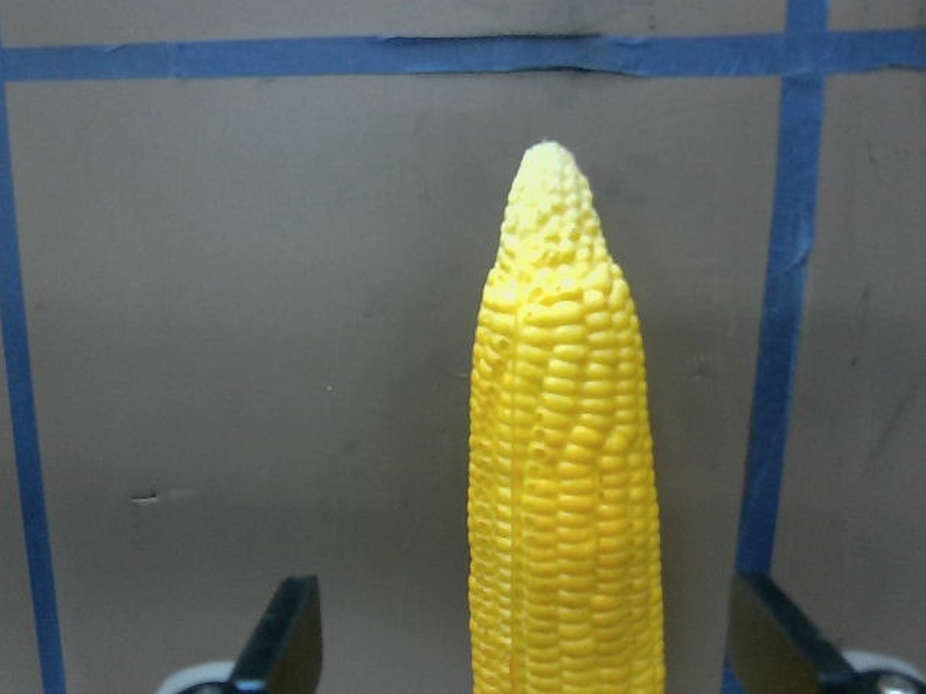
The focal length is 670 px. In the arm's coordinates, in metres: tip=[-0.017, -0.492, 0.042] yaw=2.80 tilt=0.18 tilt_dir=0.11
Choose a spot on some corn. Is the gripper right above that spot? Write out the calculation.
Corn: at (565, 513)
Going straight down, the gripper lands at: (518, 589)
Offset right in the picture: about 0.011 m
Offset up in the picture: about 0.021 m
Picture right, in the arm's axes = (cos(yaw), sin(yaw)) = (cos(2.80), sin(2.80)) = (-0.942, 0.335)
Picture up, in the arm's axes = (-sin(yaw), cos(yaw)) = (-0.335, -0.942)
Move = offset right * picture right + offset up * picture up = 0.011 * (-0.942, 0.335) + 0.021 * (-0.335, -0.942) = (-0.017, -0.016) m
Goal = tip + move = (-0.017, -0.492) + (-0.017, -0.016) = (-0.034, -0.508) m
Distance to move = sqrt((-0.017)^2 + (-0.016)^2) = 0.023 m
Lined up (within 0.02 m)? 0.023 >= 0.02, so no
